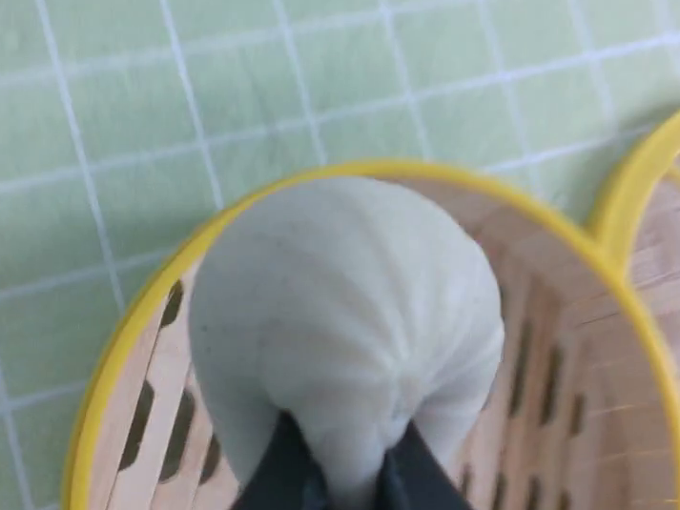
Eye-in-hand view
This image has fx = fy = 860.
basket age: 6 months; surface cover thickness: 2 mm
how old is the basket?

the basket is 6 months old.

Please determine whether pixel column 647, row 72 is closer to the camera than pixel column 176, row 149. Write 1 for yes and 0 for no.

0

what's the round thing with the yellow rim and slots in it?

it looks like a slotted plastic basket with a yellow rim.

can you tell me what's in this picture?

a pale, rounded, soft-looking object is held by dark gripper tips over a slotted basket with a yellow rim, on a green surface with a white grid.

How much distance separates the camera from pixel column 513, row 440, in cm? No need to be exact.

36

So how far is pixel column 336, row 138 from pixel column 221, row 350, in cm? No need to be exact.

27

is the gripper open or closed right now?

it looks closed around the pale, soft-looking object.

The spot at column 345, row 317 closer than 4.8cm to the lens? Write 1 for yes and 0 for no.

0

